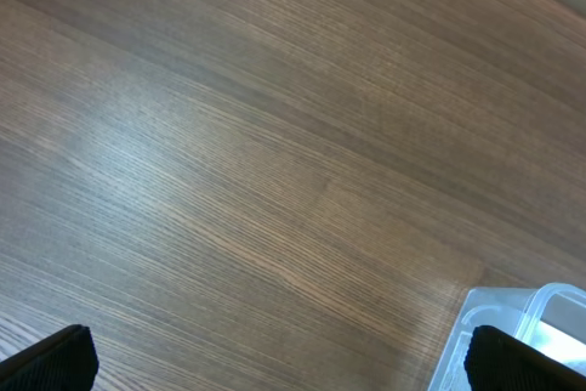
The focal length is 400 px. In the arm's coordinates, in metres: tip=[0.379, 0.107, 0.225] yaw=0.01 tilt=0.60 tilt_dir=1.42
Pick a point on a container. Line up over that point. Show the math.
Container: pixel (557, 318)
Spot straight below the gripper: (250, 282)
Gap right in the picture ≈ 0.282 m
Gap up in the picture ≈ -0.032 m
Picture right, in the arm's axes = (cos(yaw), sin(yaw)) = (cos(0.01), sin(0.01)) = (1.000, 0.010)
Picture up, in the arm's axes = (-sin(yaw), cos(yaw)) = (-0.010, 1.000)
Move = gap right × picture right + gap up × picture up = 0.282 × (1.000, 0.010) + (-0.032) × (-0.010, 1.000) = (0.282, -0.029) m
New position = tip + move = (0.379, 0.107) + (0.282, -0.029) = (0.661, 0.078) m
Length of the move = √(0.282² + (-0.029)²) = 0.283 m
Lined up already (within 0.02 m)? 0.283 ≥ 0.02, so no
